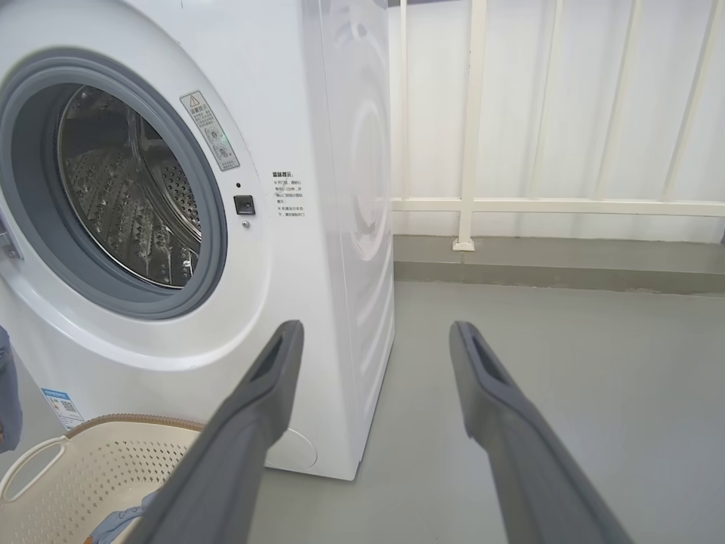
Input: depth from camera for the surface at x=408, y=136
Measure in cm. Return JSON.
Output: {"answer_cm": 117.5}
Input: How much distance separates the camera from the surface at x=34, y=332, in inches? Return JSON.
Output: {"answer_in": 22.2}
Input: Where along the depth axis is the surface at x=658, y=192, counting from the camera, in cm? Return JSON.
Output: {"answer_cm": 108.0}
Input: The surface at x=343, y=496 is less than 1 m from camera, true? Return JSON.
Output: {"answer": true}
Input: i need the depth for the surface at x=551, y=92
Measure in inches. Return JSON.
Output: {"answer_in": 40.2}
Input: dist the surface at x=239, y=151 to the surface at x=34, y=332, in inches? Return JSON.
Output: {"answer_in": 18.8}
